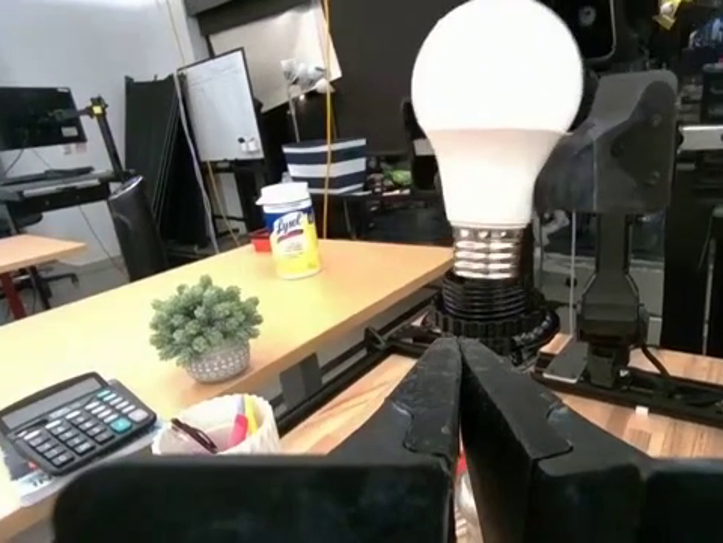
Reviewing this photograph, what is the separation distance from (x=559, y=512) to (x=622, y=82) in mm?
189

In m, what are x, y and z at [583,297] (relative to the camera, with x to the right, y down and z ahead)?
(0.294, 0.035, 0.617)

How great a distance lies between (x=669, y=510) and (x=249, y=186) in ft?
14.202

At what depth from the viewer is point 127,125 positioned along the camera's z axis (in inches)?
155.00

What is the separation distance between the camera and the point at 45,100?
276.1 cm

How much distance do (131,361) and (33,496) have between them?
311 millimetres

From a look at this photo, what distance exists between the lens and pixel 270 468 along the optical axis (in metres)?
0.035

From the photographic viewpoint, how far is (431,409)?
0.069 metres

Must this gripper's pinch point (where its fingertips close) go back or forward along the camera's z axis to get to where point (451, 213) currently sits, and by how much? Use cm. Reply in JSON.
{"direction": "forward", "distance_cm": 6.4}

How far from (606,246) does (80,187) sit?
114.43 inches

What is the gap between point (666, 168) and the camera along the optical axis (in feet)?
0.613

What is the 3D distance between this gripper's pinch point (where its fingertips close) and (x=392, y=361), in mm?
754

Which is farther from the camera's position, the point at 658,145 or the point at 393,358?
the point at 393,358

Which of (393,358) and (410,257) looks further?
(410,257)

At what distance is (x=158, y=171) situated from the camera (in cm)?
380.3

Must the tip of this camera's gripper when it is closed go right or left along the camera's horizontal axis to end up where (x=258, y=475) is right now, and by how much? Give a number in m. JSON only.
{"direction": "left", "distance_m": 0.028}

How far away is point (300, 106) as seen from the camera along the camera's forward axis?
393.2cm

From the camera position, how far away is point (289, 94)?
387.8 cm

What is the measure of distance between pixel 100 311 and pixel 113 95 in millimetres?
3563

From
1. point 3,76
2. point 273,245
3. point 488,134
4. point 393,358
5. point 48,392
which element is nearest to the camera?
point 488,134

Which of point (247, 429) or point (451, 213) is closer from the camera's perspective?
point (451, 213)

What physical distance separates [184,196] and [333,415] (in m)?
3.821

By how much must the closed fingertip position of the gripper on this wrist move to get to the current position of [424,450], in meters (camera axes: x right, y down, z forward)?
(-0.013, 0.001, -0.050)

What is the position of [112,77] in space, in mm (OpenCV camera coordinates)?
(-1946, -1522, 4021)

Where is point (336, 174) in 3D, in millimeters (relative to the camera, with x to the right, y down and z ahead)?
(-113, -467, 2375)

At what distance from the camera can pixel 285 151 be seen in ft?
8.371

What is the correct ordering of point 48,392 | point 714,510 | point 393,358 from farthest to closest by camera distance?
point 393,358
point 48,392
point 714,510
